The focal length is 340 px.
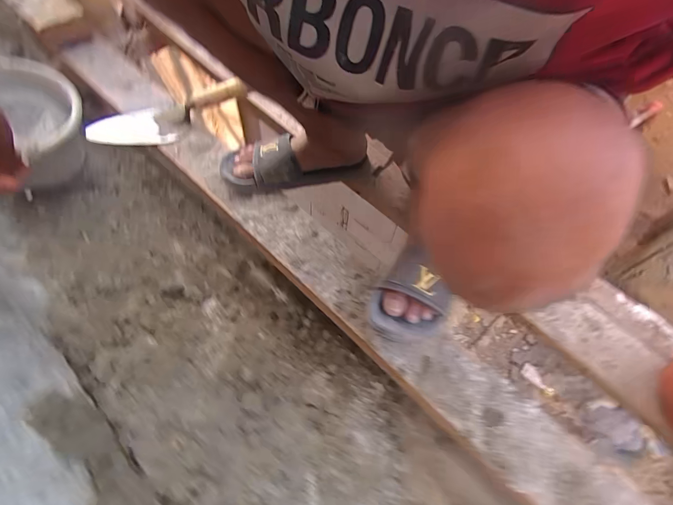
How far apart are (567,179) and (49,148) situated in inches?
33.05

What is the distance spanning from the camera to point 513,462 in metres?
0.418

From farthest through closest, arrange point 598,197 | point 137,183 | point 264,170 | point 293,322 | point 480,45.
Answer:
point 137,183 → point 293,322 → point 264,170 → point 480,45 → point 598,197

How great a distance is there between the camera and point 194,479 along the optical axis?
42.3cm

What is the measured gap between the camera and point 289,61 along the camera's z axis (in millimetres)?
261

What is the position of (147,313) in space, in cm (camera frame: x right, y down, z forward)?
(-33.5, 10.8, 59.5)

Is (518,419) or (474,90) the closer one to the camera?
(474,90)

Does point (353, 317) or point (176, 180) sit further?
point (176, 180)

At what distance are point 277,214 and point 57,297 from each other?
402 millimetres

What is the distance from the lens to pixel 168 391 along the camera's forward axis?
0.481 metres

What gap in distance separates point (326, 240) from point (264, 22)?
0.360 m

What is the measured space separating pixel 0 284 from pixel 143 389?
0.769 feet

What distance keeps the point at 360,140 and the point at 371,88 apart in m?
0.375

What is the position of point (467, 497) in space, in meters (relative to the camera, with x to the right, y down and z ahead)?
(0.210, 0.392, 0.537)

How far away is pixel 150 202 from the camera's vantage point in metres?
0.755

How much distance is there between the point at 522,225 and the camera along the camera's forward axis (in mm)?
159

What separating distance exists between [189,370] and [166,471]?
0.131m

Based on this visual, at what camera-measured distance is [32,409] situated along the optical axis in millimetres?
334

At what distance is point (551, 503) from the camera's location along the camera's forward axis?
402 mm

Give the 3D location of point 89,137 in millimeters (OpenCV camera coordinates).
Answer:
(-440, -205, 597)

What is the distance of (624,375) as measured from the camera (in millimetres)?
490

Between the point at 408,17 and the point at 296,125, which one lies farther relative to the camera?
the point at 296,125

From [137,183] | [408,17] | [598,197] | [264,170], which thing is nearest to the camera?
[598,197]
